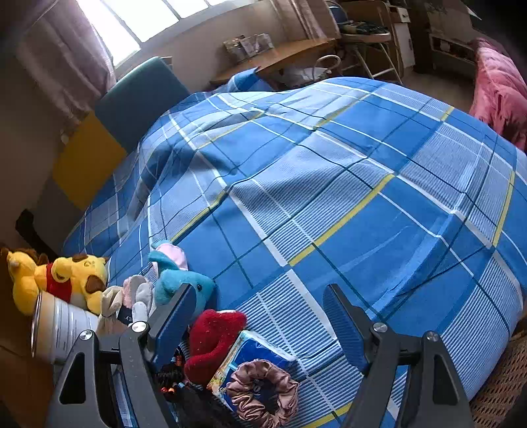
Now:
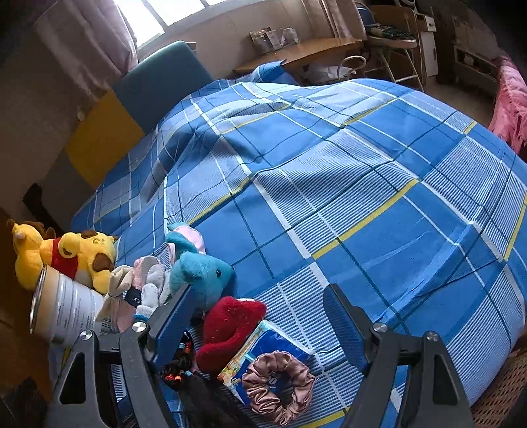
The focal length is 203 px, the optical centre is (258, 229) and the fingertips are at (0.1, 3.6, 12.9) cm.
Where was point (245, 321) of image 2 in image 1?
[226, 332]
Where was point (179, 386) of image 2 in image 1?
[173, 398]
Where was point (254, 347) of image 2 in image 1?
[237, 356]
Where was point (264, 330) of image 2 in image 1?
[244, 339]
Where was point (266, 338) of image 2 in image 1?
[246, 347]
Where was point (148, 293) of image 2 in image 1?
[138, 311]
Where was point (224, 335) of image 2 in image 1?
[208, 346]
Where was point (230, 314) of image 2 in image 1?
[211, 326]
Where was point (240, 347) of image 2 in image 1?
[224, 357]
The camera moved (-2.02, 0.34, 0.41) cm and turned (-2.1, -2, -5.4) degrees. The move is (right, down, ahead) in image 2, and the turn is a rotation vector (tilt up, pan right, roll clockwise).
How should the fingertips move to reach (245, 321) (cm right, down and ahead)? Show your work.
Match in image 1: (226, 332)
Lens distortion: too large to triangulate
Depth by eye ≈ 16.5 cm
Right of the camera ≈ -1.2 cm
Down from the camera ≈ 8.1 cm
From the fingertips = (right, down, depth) - fingertips = (-1.2, 8.1, 16.5) - (0.1, 3.6, 12.9) = (-1.3, 4.5, 3.6) cm
Between the fingers? no
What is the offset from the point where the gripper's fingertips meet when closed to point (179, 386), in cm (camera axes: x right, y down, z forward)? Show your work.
Match in image 1: (173, 398)
Lens distortion: too large to triangulate
Depth by eye ≈ 14.6 cm
Right of the camera ≈ -7.9 cm
Down from the camera ≈ 15.7 cm
From the fingertips = (right, down, depth) - fingertips = (-7.9, 15.7, 14.6) - (0.1, 3.6, 12.9) = (-8.0, 12.1, 1.7) cm
Between the fingers? no
